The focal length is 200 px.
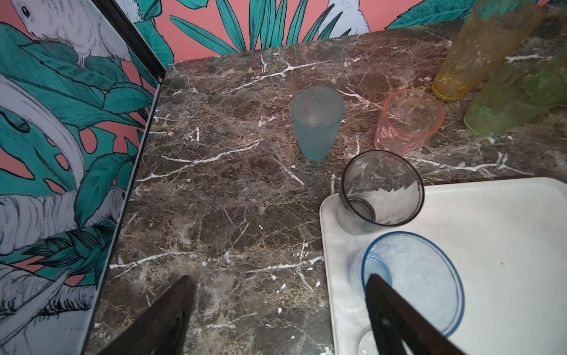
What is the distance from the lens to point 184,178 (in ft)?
1.391

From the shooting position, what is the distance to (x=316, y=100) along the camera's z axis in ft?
1.026

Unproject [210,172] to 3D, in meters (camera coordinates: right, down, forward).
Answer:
(-0.142, 0.003, 0.420)

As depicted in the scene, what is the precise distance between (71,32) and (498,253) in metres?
0.822

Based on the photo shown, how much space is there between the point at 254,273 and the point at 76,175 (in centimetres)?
37.9

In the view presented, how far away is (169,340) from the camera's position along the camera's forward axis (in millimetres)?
79

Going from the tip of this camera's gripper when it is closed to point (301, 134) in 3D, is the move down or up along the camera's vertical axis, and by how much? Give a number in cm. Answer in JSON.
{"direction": "up", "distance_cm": 10.7}

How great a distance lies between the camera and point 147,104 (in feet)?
1.894

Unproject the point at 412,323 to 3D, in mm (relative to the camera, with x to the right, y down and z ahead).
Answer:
(44, 46, 64)

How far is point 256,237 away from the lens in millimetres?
354

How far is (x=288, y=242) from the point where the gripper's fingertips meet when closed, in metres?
0.258

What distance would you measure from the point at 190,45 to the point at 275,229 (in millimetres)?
524

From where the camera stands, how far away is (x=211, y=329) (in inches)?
12.18

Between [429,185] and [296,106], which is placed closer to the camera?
[296,106]

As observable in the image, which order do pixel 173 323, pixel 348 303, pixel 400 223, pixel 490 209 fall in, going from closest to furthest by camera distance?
pixel 173 323 → pixel 400 223 → pixel 348 303 → pixel 490 209

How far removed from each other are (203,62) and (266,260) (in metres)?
0.521

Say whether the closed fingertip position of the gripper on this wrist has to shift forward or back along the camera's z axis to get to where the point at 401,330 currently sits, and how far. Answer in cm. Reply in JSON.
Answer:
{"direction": "back", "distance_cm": 2.5}

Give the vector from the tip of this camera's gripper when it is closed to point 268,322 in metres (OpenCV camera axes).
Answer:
(-0.013, 0.163, 0.208)

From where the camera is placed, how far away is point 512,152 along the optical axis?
13.70 inches

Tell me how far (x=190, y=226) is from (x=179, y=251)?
0.044 metres

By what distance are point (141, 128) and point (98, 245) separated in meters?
0.288

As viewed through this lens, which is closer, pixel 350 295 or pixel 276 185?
pixel 350 295

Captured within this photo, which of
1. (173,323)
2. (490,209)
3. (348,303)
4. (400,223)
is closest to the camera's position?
(173,323)

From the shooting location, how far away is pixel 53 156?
34.5cm

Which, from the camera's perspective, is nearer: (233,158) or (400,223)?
(400,223)

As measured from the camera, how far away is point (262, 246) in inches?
13.65

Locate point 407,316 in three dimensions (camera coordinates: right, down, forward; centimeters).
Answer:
(4.4, 4.6, 6.7)
